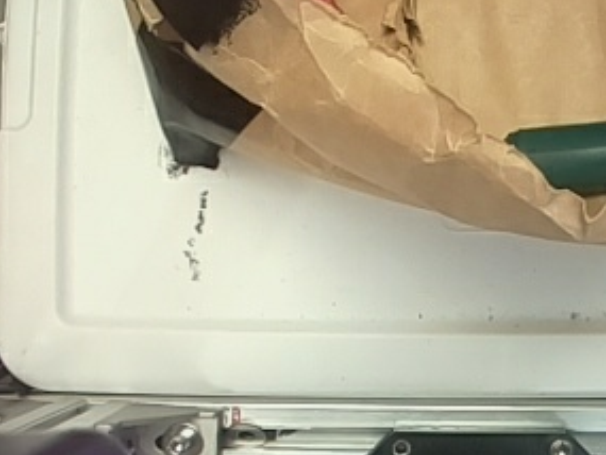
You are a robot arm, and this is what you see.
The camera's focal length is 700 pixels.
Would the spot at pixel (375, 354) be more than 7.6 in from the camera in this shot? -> yep
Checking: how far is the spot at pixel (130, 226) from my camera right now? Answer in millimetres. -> That's 292 mm.
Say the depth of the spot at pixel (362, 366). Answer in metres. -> The camera is 0.274 m from the spot at pixel (362, 366).
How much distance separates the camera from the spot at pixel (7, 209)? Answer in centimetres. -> About 30.0 cm from the camera.
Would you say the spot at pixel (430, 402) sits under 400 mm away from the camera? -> yep
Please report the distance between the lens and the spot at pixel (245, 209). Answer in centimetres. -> It's about 28.5 cm away.
